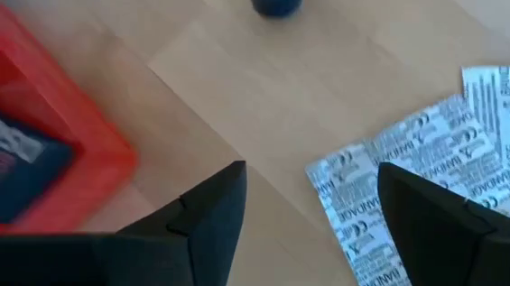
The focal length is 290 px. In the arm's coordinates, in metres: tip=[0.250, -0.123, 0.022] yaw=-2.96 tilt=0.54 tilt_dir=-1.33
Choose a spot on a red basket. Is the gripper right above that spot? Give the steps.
Red basket: at (45, 102)
Spot straight below the gripper: (311, 175)
Error right in the image ≈ -0.140 m
Error up in the image ≈ 0.037 m
Image right, in the arm's axes = (cos(yaw), sin(yaw)) = (cos(-2.96), sin(-2.96)) = (-0.984, -0.181)
Image up, in the arm's axes = (-sin(yaw), cos(yaw)) = (0.181, -0.984)
Move = error right × image right + error up × image up = -0.140 × (-0.984, -0.181) + 0.037 × (0.181, -0.984) = (0.144, -0.011) m
Target = tip + move = (0.250, -0.123) + (0.144, -0.011) = (0.394, -0.134) m
Length of the move = √(0.144² + (-0.011)²) = 0.144 m
Lined up (within 0.02 m)? 0.144 ≥ 0.02, so no
